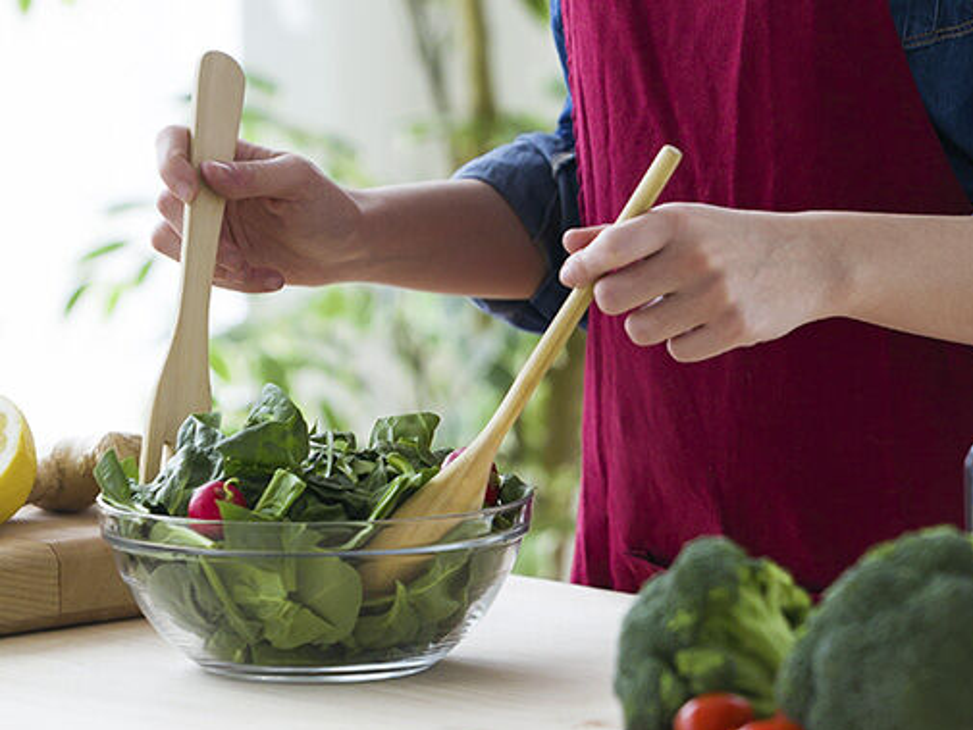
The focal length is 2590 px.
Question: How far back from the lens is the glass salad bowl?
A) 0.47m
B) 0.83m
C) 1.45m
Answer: C) 1.45m

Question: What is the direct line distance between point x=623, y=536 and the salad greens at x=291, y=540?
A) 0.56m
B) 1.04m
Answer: A) 0.56m

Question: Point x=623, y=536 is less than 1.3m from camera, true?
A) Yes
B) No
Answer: B) No

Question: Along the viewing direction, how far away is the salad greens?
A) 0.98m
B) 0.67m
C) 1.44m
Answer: C) 1.44m

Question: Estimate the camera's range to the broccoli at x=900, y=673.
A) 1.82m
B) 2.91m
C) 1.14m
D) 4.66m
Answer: C) 1.14m

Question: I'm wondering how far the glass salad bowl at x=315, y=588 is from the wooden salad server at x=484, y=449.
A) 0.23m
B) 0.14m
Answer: B) 0.14m

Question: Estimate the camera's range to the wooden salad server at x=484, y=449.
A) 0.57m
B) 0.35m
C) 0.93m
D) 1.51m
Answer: D) 1.51m

